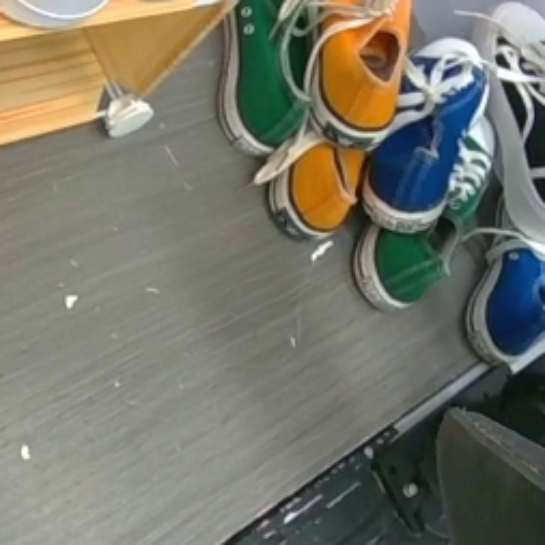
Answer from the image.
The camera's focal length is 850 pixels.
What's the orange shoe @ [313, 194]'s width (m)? 0.066 m
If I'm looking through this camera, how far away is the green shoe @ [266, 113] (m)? 0.655 m
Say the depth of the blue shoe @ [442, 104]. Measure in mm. 724 mm
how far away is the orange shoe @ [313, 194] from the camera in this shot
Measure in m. 0.658 m
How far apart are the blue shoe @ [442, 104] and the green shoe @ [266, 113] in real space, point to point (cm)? 17.4 cm
